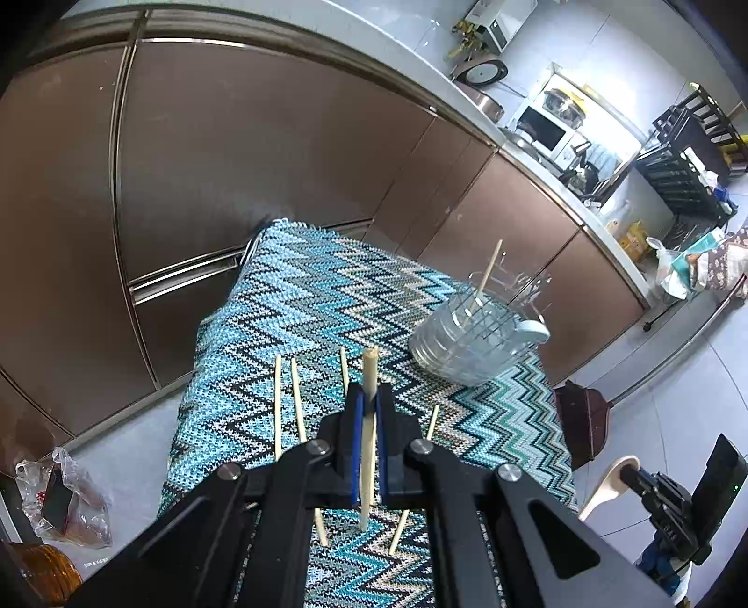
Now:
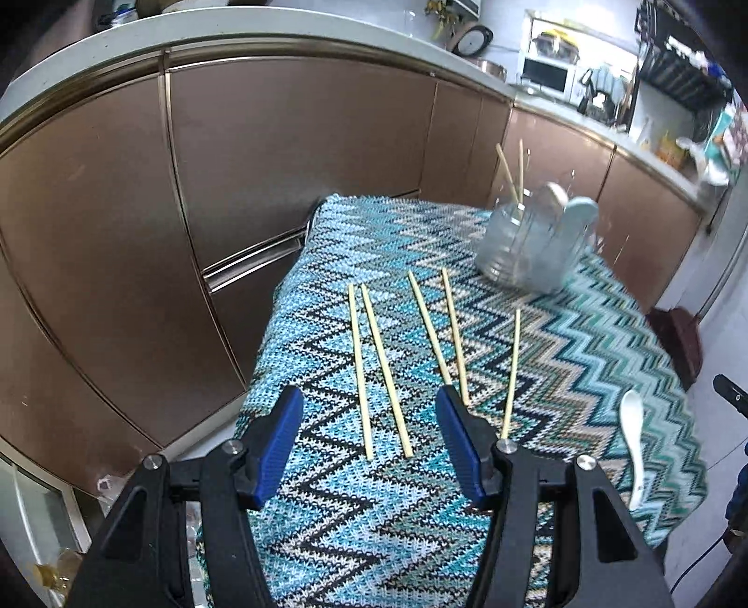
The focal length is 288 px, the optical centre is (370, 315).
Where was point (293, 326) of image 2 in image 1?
[217, 400]
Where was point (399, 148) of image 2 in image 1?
[367, 177]
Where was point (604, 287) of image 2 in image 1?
[526, 377]
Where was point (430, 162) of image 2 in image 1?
[393, 194]
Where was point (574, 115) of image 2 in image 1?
[554, 181]
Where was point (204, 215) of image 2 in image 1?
[139, 226]
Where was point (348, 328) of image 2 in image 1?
[271, 410]
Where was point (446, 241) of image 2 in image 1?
[385, 309]
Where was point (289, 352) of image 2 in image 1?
[212, 432]
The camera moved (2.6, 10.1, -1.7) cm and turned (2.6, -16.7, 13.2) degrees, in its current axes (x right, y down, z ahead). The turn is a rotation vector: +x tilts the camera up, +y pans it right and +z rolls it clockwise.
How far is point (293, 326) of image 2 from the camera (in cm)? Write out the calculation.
In image 1: (217, 400)
Lens distortion: too large to triangulate
Estimated depth ≈ 27.2 cm
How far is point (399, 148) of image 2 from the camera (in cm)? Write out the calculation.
In image 1: (367, 177)
Lens distortion: too large to triangulate
Estimated depth ≈ 54.9 cm
